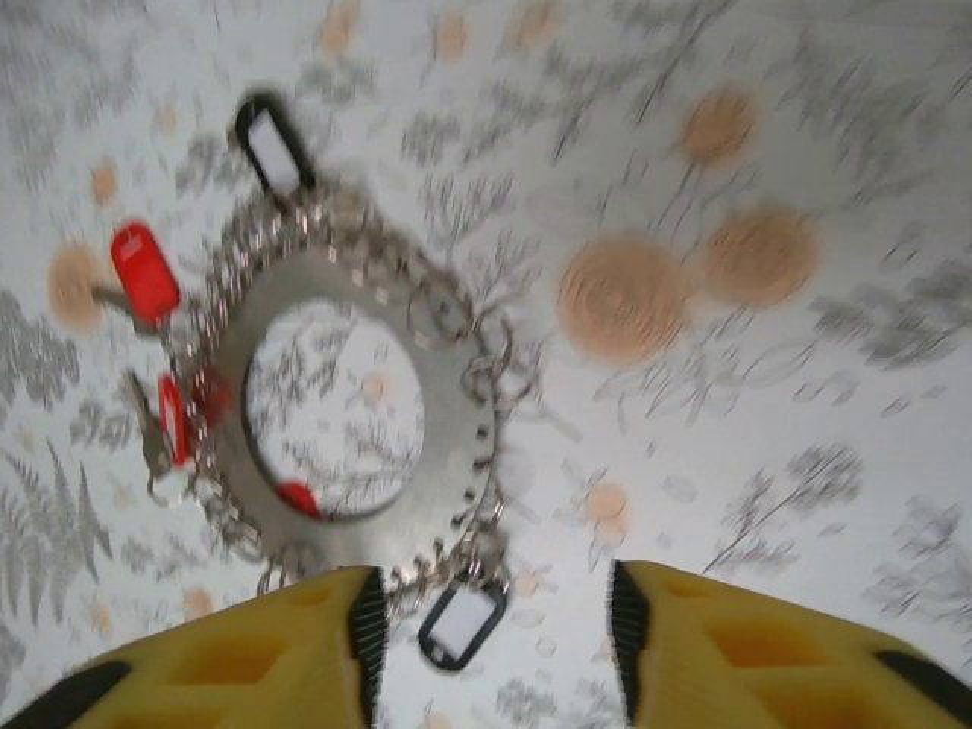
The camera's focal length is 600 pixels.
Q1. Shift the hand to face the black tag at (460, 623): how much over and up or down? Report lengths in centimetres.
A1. Left by 1.1 cm; down by 10.7 cm.

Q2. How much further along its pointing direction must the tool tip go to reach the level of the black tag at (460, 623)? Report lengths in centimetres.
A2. ~8.8 cm.

